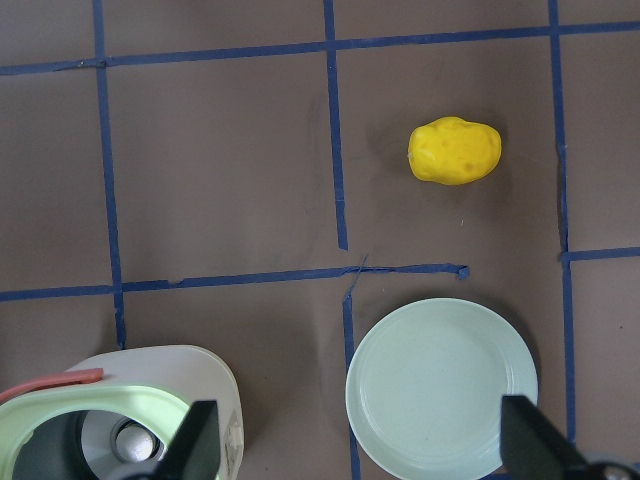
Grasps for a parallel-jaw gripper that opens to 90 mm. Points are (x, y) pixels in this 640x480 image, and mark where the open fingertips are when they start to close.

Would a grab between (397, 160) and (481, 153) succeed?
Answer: No

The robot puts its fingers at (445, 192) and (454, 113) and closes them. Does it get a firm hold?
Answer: Yes

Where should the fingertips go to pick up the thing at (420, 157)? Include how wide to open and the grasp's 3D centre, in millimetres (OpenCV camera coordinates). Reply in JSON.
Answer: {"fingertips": [[439, 195], [461, 111]], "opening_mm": 83, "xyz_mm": [125, -84, 453]}

